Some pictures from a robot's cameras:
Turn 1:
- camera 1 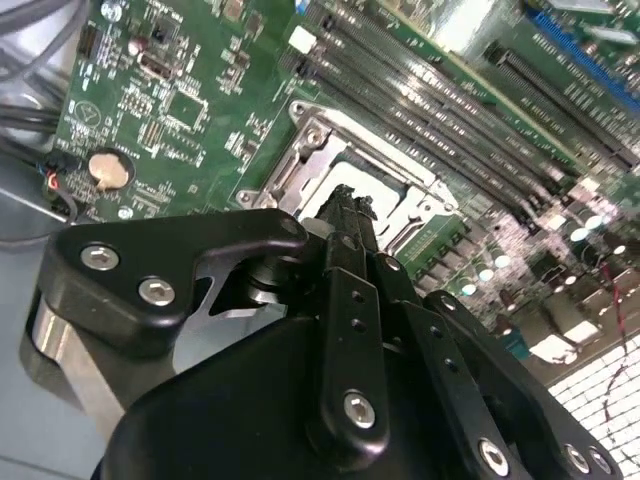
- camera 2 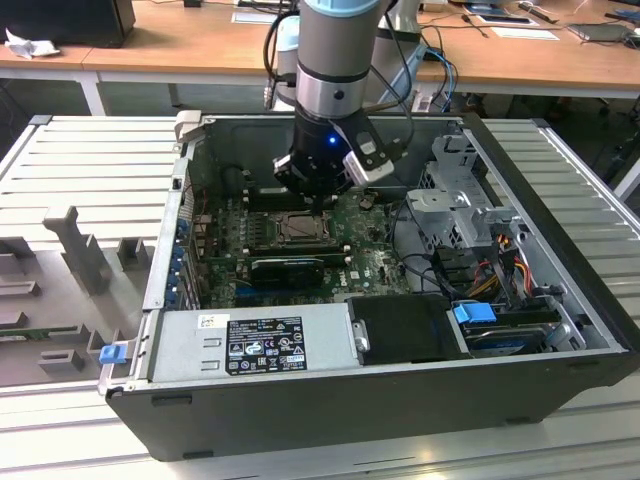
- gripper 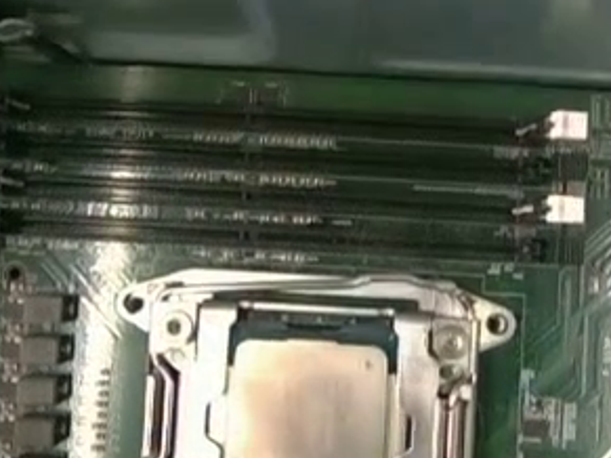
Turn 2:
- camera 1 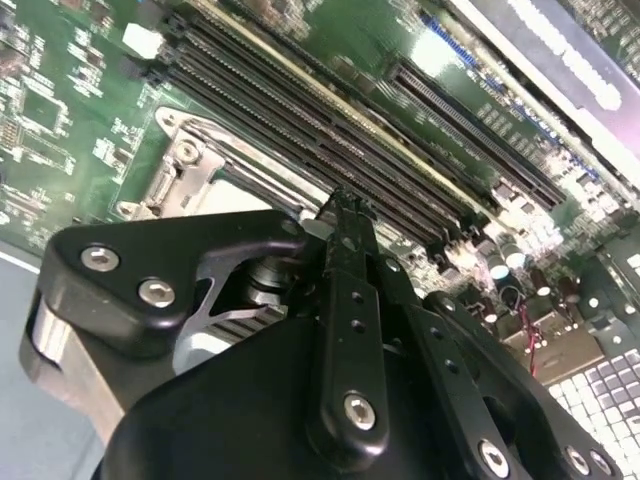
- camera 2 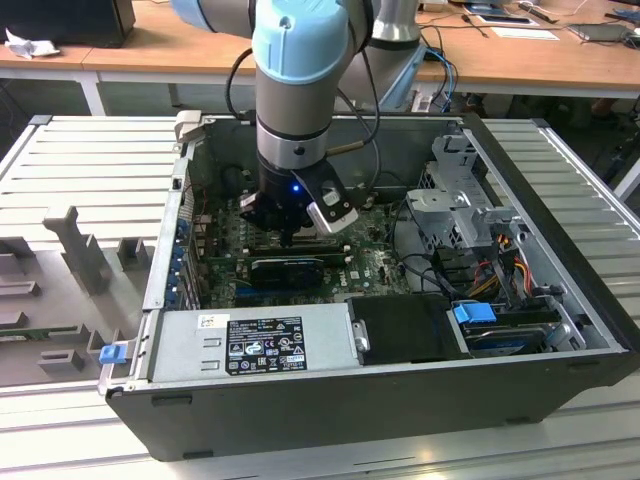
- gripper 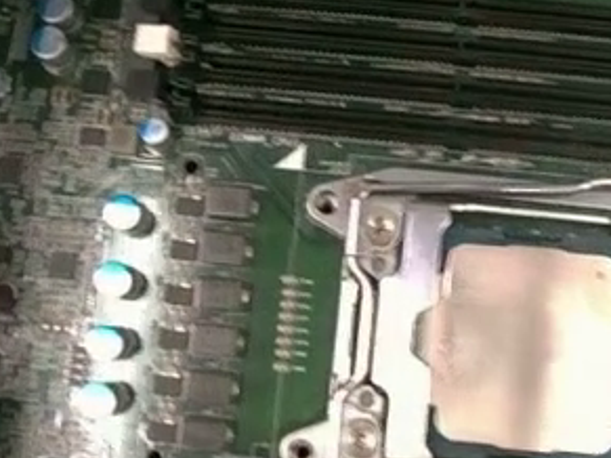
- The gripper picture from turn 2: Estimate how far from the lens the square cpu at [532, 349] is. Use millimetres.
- Approx. 177mm
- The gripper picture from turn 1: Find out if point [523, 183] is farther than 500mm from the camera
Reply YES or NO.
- NO
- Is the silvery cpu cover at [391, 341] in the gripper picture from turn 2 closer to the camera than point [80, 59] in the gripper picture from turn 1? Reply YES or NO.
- YES
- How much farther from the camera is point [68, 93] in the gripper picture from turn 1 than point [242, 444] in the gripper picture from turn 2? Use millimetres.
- 36mm
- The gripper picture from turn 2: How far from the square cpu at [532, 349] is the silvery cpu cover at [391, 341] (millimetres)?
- Approx. 30mm
